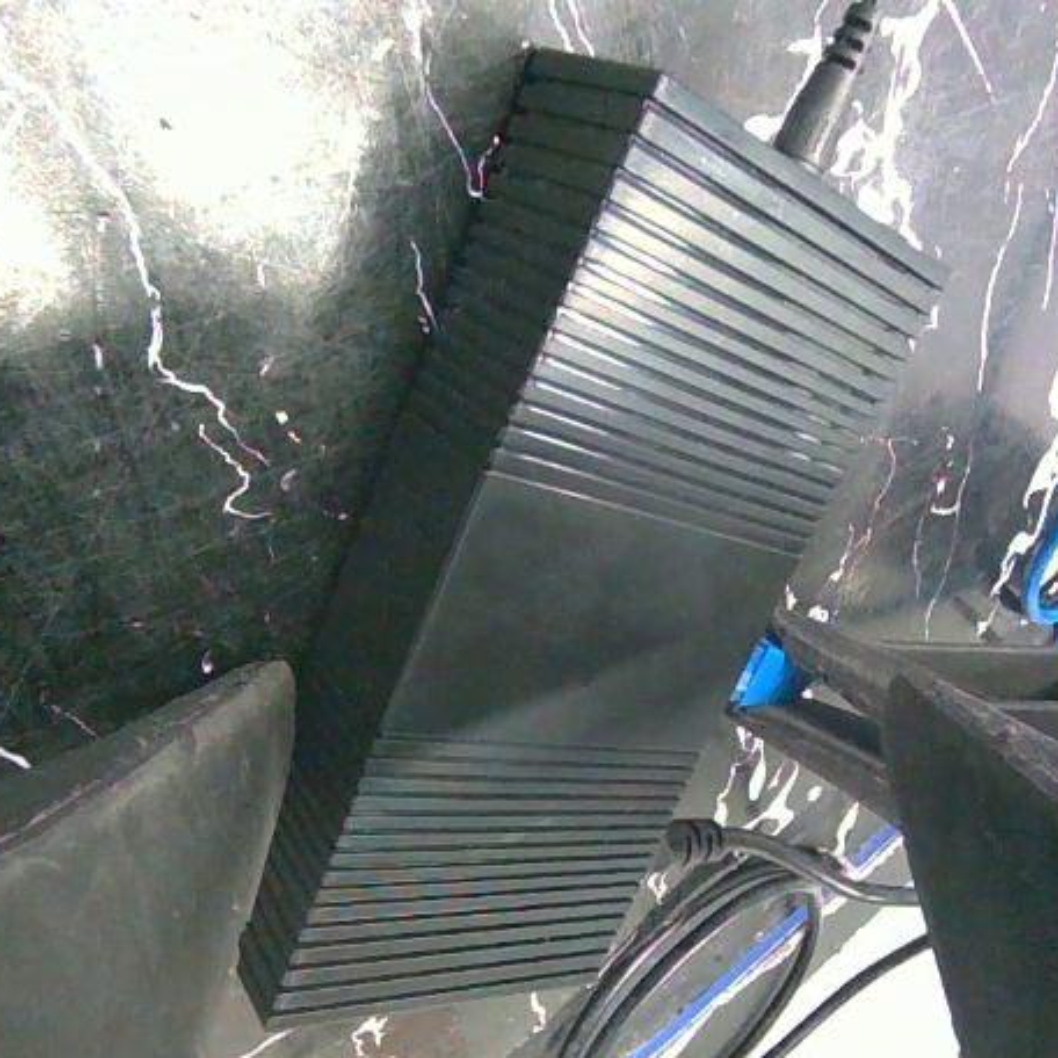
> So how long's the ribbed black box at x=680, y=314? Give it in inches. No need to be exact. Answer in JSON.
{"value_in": 5}
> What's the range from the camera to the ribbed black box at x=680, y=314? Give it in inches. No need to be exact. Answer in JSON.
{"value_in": 5}
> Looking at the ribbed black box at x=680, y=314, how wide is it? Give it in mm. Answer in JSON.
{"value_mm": 66}
